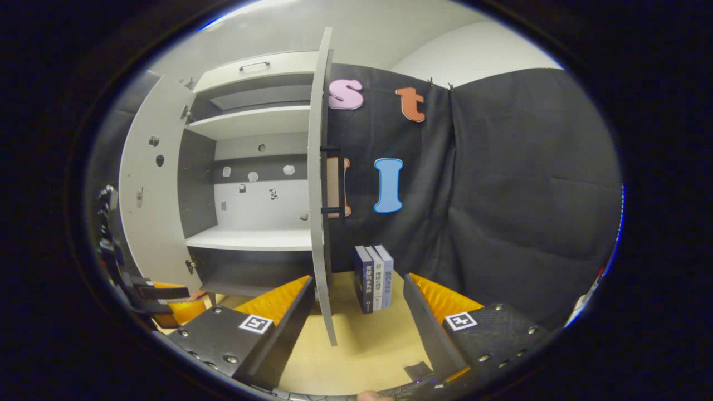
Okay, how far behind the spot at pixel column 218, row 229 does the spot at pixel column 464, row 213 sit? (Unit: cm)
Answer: about 24.8 cm
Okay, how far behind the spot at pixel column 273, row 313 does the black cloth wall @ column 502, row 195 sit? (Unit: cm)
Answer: about 52.7 cm
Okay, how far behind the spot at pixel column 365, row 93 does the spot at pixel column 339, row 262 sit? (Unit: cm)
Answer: about 18.0 cm
